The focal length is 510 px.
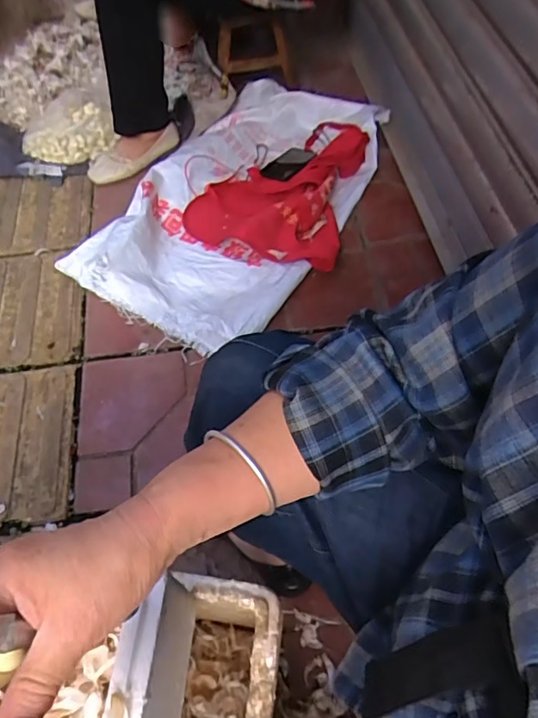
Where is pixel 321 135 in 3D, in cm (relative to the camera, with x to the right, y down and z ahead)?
(13.4, -56.9, 128.8)

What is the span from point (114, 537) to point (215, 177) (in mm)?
1089

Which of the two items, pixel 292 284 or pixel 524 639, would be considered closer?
pixel 524 639

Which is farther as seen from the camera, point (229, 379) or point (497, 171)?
point (497, 171)

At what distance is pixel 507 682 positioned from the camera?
0.811 ft

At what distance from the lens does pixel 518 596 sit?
195 millimetres

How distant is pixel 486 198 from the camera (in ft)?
2.989

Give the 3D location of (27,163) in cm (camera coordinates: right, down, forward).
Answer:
(-62.0, -50.4, 130.1)

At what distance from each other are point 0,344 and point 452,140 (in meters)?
1.013

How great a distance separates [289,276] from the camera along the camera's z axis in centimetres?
105.0

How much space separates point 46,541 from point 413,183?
116.6 centimetres

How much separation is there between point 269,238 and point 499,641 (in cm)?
92.9

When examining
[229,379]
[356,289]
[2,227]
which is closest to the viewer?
[229,379]

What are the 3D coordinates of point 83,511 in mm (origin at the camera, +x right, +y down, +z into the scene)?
(-298, 245, 815)

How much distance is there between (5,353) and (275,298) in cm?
53.9

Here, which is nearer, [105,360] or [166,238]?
[105,360]

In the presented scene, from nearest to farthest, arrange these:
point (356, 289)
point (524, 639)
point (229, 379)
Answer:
point (524, 639), point (229, 379), point (356, 289)

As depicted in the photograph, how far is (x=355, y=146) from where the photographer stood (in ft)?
3.905

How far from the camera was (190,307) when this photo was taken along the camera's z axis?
102.4 cm

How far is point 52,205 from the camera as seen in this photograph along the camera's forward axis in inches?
48.41

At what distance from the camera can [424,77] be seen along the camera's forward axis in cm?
129.7

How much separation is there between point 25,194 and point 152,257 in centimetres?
47.0

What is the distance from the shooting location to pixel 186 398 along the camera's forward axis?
93.0 cm
